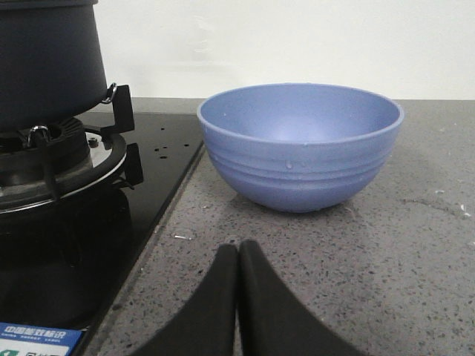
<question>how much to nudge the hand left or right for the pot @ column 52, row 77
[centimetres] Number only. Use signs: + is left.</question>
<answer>13.4</answer>
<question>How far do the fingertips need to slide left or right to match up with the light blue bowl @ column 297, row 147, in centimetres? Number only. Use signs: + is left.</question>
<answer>-3.4</answer>
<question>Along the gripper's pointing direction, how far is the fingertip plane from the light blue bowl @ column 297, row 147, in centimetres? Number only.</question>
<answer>10.1</answer>
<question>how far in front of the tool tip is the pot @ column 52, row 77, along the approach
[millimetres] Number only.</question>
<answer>174</answer>
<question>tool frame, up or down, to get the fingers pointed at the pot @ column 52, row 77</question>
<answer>up</answer>
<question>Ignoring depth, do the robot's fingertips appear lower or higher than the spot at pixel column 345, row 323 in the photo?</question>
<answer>higher</answer>
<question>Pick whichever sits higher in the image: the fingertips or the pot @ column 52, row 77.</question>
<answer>the pot @ column 52, row 77</answer>
